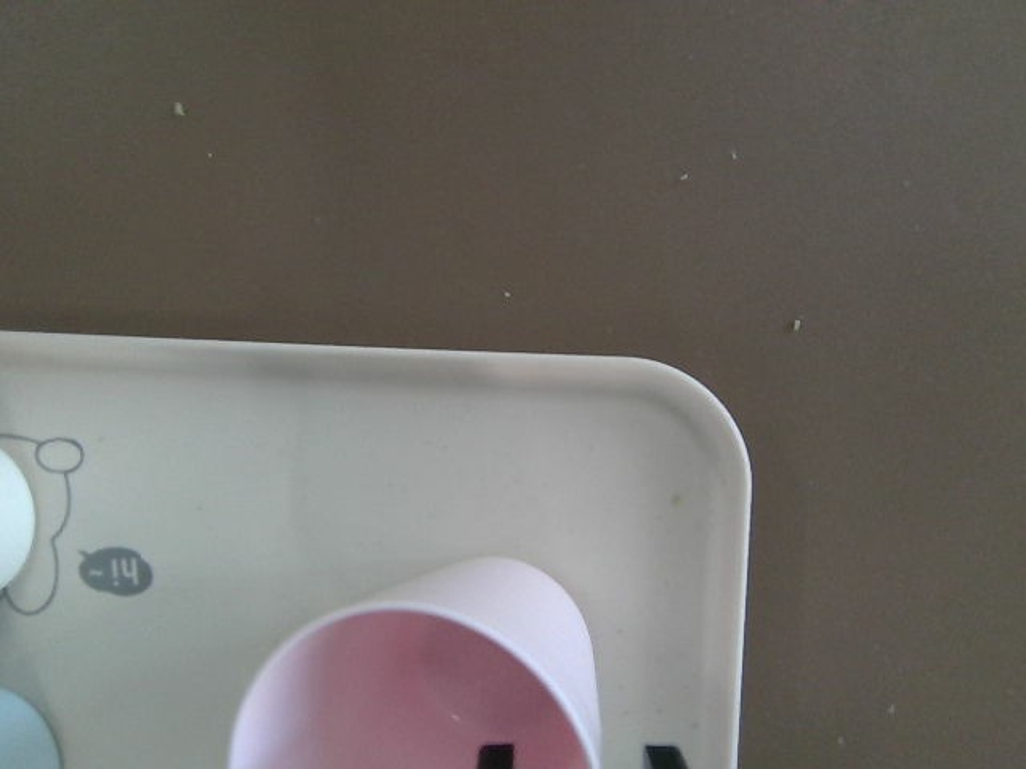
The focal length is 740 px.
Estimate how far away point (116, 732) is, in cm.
25.0
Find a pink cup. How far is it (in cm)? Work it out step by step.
Pixel: (468, 657)
Opposite edges: (266, 663), (592, 663)
Size in pixels = 592 - 266 = 326 px
Real size ≈ 8.8 cm
Distance from the camera = focal length * real size / size in pixels = 740 * 8.8 / 326 = 20.0 cm
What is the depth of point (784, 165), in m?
0.21
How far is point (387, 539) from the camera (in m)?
0.23
